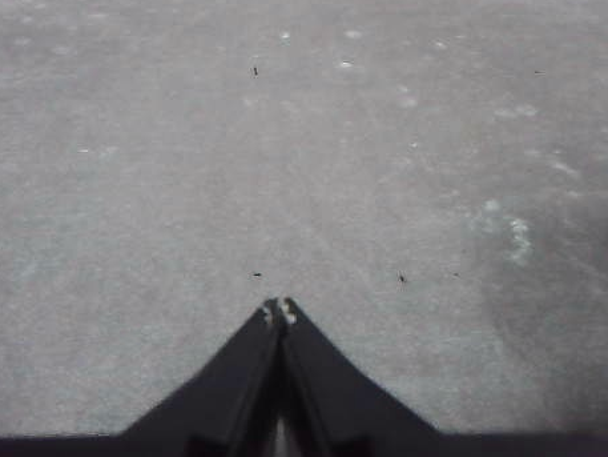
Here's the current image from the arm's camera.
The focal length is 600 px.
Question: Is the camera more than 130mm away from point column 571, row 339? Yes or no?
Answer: yes

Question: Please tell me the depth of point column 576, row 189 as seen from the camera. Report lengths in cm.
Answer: roughly 37.9cm

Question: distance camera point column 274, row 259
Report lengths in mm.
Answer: roughly 316mm

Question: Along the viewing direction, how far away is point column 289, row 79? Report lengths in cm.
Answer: roughly 49.0cm

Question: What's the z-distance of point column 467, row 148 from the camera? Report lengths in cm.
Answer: roughly 41.4cm

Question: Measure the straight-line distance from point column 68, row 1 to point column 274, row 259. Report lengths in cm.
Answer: roughly 46.0cm

